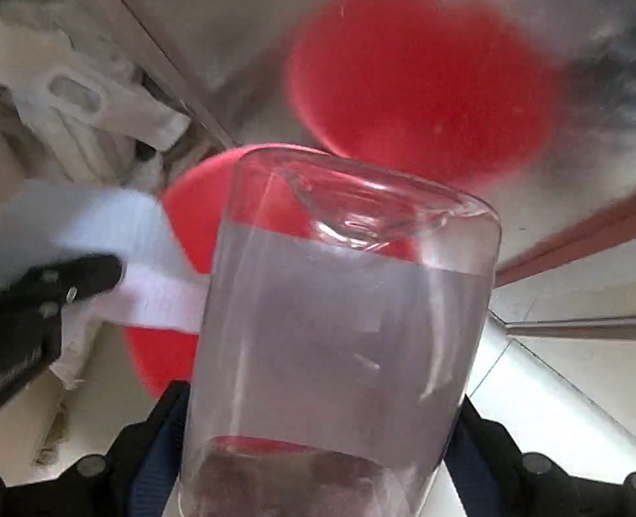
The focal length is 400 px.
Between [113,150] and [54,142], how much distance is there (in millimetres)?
57

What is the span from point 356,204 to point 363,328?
0.97 inches

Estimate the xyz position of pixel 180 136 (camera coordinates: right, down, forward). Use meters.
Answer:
(-0.129, -0.116, 0.345)

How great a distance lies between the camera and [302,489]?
0.078 m

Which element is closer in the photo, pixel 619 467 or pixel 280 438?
pixel 280 438

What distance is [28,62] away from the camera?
0.699ft

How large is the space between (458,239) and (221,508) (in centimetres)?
8.2

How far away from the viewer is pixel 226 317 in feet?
0.268

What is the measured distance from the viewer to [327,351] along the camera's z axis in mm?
78

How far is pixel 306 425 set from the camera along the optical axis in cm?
7.8

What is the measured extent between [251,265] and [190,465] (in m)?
0.052

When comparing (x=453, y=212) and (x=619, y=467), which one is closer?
(x=453, y=212)

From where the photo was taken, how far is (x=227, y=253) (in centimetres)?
8.3

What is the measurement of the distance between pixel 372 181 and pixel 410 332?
0.104 feet

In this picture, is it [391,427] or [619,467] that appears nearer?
[391,427]

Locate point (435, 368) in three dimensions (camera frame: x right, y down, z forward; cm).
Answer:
(2.5, 2.3, 8.0)

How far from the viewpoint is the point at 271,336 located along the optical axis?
0.257ft

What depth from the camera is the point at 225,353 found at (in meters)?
0.081

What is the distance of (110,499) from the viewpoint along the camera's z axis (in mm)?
61

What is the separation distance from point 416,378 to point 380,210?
0.036m

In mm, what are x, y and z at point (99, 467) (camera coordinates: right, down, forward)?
(-47, 44, 66)
